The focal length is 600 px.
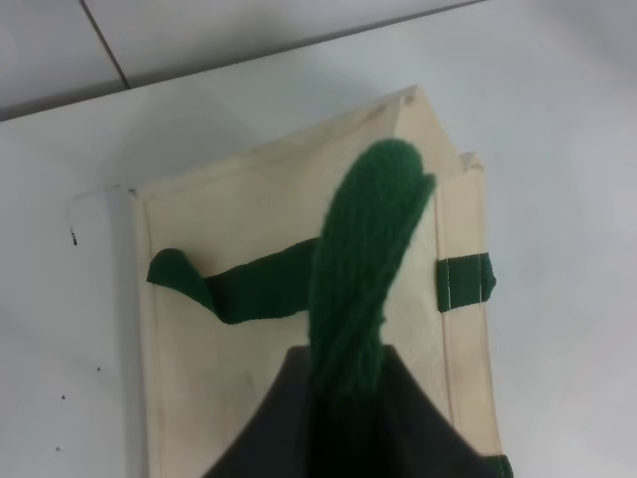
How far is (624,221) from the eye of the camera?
0.429m

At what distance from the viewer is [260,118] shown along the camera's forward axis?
442 millimetres

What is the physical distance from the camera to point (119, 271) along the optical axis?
0.453m

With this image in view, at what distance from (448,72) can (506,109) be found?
0.050 meters

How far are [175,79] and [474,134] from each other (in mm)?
222

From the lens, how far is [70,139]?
449 millimetres

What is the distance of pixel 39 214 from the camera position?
0.452m

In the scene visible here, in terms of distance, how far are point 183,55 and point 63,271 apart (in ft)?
0.602

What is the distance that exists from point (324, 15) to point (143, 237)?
0.208 metres

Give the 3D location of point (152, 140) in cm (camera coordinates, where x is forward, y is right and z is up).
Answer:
(44.3, -12.0, 6.9)

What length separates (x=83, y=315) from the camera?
1.481 ft

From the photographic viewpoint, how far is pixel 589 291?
1.379 feet

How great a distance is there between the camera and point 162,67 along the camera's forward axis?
0.463m

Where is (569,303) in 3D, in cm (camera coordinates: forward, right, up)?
(41.9, 17.3, -4.7)

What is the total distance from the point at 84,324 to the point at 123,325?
29 mm

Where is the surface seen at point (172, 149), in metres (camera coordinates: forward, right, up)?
(0.441, -0.105, 0.062)

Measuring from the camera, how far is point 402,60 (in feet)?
1.469

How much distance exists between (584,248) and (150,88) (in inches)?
13.03
